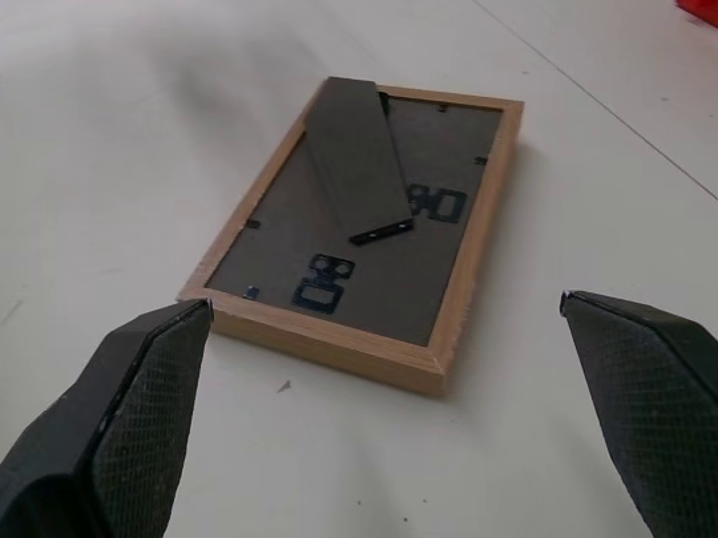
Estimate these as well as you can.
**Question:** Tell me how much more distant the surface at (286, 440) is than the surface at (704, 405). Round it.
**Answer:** 12 centimetres

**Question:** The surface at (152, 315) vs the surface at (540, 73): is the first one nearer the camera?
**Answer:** yes

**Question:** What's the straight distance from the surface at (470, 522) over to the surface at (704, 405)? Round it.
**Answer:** 12 centimetres

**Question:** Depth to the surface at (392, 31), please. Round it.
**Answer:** 37 centimetres

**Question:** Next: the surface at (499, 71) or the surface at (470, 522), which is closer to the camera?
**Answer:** the surface at (470, 522)

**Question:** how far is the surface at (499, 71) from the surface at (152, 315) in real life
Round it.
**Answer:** 30 centimetres

